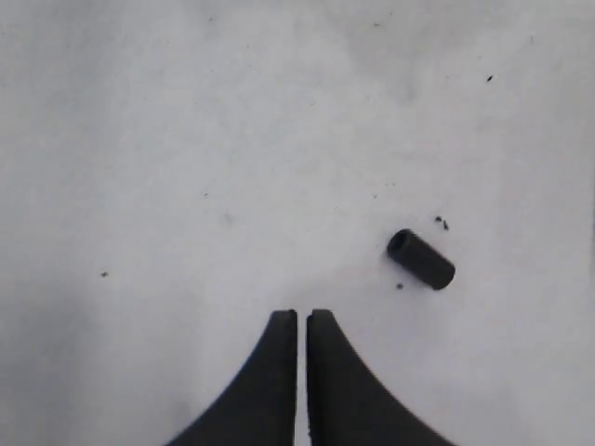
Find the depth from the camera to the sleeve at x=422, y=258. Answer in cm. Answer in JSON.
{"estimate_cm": 25.0}
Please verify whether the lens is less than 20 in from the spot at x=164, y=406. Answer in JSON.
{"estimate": true}
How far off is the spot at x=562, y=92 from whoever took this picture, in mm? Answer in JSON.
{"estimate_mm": 282}
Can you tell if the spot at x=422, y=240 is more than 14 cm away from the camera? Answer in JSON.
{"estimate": true}
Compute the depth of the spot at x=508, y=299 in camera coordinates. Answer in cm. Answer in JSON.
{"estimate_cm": 27.8}
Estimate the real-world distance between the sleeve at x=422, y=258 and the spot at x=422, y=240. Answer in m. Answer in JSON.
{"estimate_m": 0.011}
